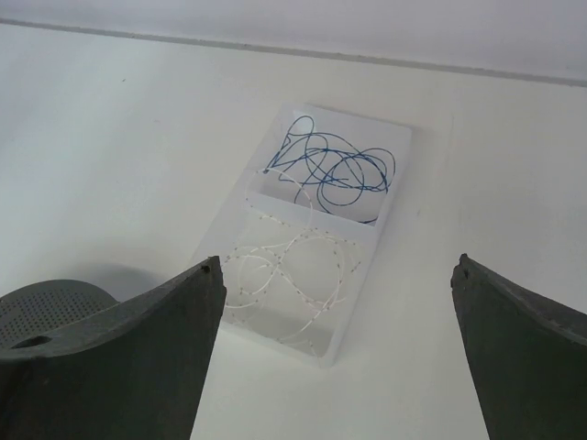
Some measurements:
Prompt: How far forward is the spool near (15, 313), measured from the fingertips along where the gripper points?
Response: 89 millimetres from the fingertips.

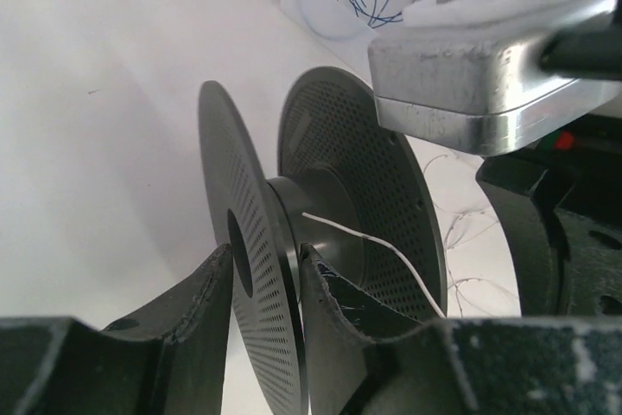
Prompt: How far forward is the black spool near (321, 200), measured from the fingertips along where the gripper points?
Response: 44 millimetres from the fingertips.

